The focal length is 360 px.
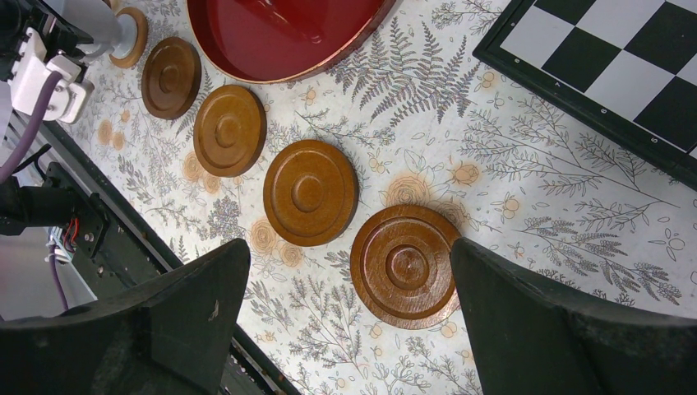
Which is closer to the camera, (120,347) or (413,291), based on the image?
(120,347)

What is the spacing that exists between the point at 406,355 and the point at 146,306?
288 millimetres

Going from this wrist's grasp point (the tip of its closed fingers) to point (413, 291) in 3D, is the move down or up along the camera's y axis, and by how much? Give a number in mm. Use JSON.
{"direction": "down", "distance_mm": 61}

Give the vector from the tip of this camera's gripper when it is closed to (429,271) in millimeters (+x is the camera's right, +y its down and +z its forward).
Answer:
(68, 42, 157)

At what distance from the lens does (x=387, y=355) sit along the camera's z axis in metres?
0.331

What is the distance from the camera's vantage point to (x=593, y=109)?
24.6 centimetres

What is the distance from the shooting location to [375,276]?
1.080 ft

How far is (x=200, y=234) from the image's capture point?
448mm

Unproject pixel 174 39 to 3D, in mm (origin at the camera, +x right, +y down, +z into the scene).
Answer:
(-235, -216, 468)

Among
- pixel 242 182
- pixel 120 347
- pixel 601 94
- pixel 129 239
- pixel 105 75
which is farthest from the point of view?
pixel 105 75

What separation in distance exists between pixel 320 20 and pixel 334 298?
0.943ft

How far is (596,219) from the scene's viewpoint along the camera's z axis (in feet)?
0.855

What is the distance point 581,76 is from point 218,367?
28.5cm

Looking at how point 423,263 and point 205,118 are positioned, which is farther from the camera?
point 205,118

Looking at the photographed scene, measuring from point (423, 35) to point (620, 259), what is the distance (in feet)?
0.797

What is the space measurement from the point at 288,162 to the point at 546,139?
0.242m

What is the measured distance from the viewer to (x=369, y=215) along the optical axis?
34.4 cm

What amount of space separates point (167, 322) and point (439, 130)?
0.278 meters

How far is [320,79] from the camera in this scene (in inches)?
14.76

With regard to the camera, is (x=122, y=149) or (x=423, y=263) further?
(x=122, y=149)

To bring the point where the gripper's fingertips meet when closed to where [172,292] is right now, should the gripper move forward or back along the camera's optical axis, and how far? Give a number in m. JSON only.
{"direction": "back", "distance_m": 0.062}

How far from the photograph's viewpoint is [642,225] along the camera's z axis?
0.248 meters

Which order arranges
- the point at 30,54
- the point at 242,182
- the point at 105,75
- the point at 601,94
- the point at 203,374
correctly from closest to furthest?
the point at 203,374
the point at 601,94
the point at 30,54
the point at 242,182
the point at 105,75

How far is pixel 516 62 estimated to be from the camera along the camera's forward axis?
0.270m

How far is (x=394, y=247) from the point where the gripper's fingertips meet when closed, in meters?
0.179

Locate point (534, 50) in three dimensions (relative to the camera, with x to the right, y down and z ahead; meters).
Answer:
(0.137, -0.113, 0.264)

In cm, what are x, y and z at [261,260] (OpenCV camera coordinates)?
(-10.2, 6.7, 40.3)
